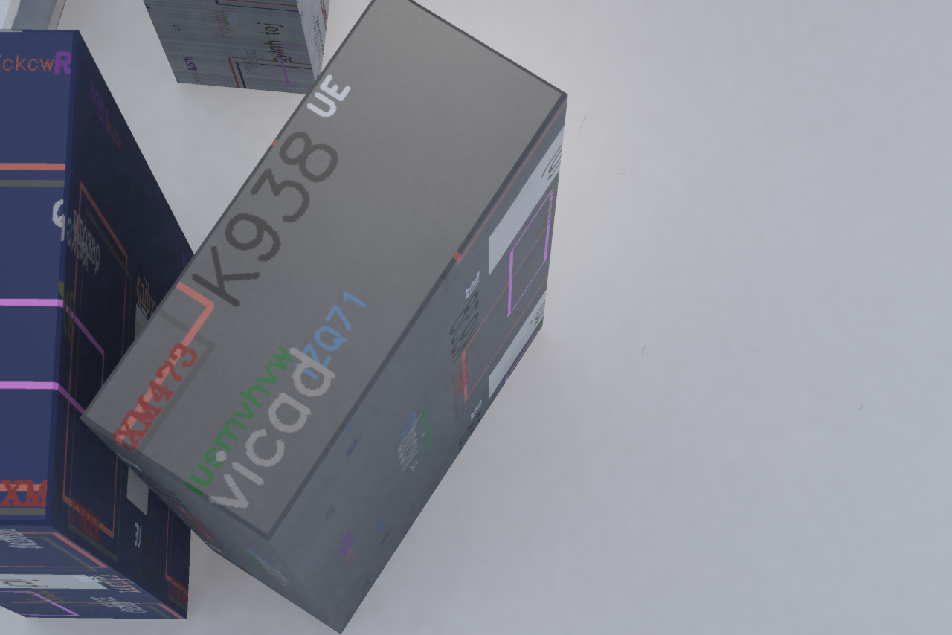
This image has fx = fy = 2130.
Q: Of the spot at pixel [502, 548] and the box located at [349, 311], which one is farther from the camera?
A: spot at pixel [502, 548]
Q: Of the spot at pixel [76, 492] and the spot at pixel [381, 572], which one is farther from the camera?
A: spot at pixel [381, 572]
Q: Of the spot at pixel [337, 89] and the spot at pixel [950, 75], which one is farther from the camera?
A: spot at pixel [950, 75]
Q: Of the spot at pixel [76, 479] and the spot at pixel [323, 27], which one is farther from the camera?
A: spot at pixel [323, 27]
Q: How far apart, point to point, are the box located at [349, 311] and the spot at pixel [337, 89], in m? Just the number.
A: 0.039
